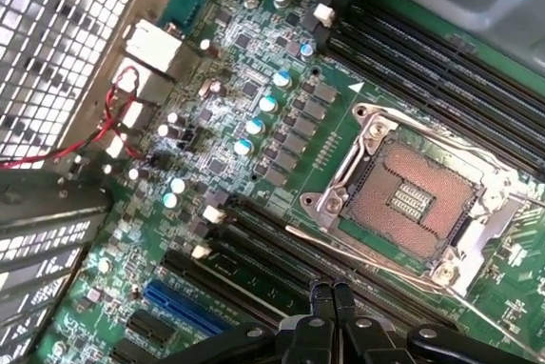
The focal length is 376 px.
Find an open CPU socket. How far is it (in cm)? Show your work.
Position in the image: (411, 193)
Edges: (343, 160), (497, 237)
Apparent size = sqrt((497 - 343)^2 + (237 - 160)^2) = 172 px
True size ≈ 8.7 cm
Distance from the camera = focal length * true size / apparent size = 376 * 8.7 / 172 = 19.0 cm
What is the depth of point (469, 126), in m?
0.194
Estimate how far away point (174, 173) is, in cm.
21.1
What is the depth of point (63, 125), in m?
0.174
